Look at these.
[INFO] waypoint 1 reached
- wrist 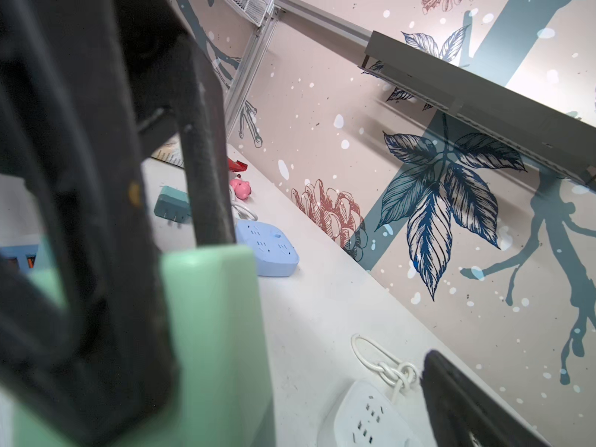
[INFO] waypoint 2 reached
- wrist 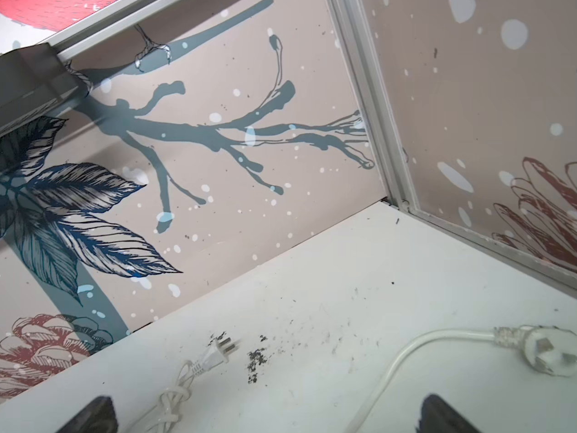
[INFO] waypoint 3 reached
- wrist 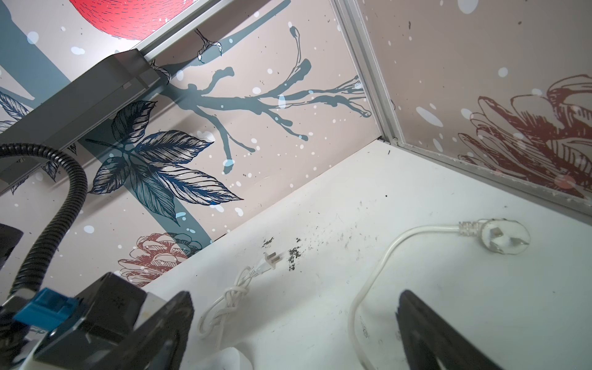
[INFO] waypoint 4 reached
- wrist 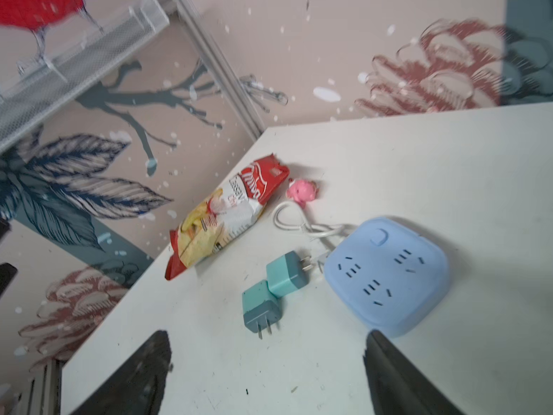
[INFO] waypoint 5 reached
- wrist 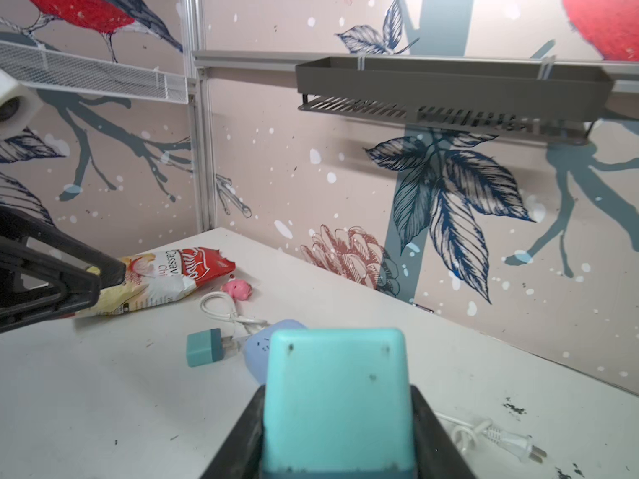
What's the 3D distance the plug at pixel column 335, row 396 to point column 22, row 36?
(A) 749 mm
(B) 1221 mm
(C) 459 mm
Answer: A
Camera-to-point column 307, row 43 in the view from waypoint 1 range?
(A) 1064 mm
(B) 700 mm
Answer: B
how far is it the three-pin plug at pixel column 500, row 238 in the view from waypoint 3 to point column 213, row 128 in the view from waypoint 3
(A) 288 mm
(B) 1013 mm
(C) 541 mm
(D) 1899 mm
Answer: C
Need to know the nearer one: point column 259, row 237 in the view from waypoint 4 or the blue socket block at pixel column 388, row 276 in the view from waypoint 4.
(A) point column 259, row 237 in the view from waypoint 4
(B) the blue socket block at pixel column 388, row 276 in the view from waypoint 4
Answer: B
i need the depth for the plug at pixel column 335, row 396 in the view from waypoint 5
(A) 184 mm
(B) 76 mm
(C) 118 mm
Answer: B
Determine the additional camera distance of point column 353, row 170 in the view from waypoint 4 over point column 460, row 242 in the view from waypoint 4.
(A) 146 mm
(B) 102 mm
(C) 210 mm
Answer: A
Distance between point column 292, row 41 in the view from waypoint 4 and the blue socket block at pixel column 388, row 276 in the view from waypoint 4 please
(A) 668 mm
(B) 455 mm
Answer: B
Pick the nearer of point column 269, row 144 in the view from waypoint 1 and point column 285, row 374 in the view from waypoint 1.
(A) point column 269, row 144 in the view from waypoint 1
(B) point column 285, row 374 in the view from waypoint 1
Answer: B
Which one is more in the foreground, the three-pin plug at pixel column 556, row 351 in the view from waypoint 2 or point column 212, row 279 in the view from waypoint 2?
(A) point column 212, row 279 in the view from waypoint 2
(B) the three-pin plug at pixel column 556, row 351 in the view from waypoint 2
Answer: B
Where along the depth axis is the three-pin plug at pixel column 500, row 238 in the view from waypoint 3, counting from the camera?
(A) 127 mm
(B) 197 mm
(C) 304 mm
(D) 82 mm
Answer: B
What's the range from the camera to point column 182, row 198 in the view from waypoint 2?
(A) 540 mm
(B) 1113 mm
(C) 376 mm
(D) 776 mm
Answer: A
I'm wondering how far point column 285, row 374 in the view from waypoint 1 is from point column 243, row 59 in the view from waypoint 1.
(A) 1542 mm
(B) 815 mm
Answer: B
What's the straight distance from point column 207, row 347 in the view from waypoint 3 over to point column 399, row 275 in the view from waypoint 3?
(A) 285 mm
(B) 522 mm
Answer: A
